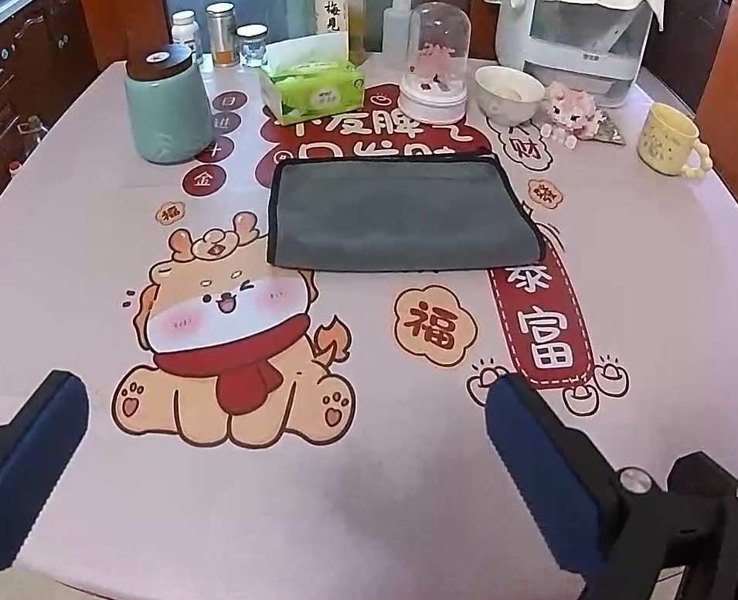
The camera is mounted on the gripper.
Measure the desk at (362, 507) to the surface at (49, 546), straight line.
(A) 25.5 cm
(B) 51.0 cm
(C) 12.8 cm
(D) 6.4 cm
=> A
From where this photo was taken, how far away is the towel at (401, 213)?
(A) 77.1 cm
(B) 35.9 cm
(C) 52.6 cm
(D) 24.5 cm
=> C
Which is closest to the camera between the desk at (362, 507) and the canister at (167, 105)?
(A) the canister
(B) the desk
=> B
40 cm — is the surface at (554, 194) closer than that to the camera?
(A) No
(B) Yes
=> A
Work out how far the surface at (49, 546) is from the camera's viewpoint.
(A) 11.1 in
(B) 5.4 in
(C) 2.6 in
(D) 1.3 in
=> A
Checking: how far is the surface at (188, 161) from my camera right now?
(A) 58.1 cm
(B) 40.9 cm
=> A
